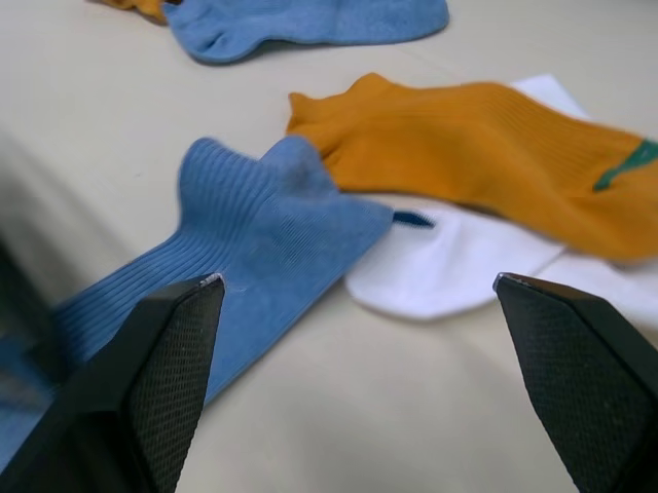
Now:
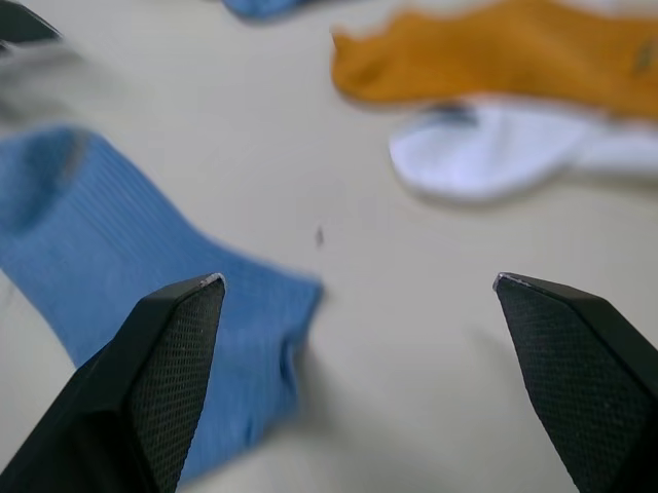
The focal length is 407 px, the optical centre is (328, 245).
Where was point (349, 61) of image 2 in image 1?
[306, 128]
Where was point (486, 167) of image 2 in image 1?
[440, 285]
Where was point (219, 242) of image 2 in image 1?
hidden
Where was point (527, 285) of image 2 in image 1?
on the gripper
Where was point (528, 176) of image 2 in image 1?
[483, 298]
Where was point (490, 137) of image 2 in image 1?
[448, 247]
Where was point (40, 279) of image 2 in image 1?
out of view
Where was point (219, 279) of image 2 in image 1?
on the gripper
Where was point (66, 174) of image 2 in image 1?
out of view
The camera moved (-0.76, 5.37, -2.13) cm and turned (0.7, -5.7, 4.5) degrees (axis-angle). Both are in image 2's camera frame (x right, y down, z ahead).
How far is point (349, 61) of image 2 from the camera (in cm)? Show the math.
Match in image 1: (306, 128)
Lens distortion: small
Corrected for the turn = (306, 128) rotated by (-0.7, 5.7, -4.5) degrees = (338, 134)
Disparity in y = 134 - 61 = 73 px
Pixels from centre = 134 - 245 = -111 px
Depth = (focal length * move down - pixels from centre * move ahead) / disparity = (407 * 5.37 - (-111) * (-2.13)) / 73 = (2185.59 - 236.43) / 73 = 1949.16 / 73 = 26.7 cm
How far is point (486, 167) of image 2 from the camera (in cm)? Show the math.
Match in image 1: (440, 285)
Lens distortion: small
Corrected for the turn = (440, 285) rotated by (-0.7, 5.7, -4.5) degrees = (488, 281)
Disparity in y = 281 - 167 = 114 px
Pixels from centre = 281 - 245 = 36 px
Depth = (focal length * move down - pixels from centre * move ahead) / disparity = (407 * 5.37 - 36 * (-2.13)) / 114 = (2185.59 - (-76.68)) / 114 = 2262.27 / 114 = 19.8 cm
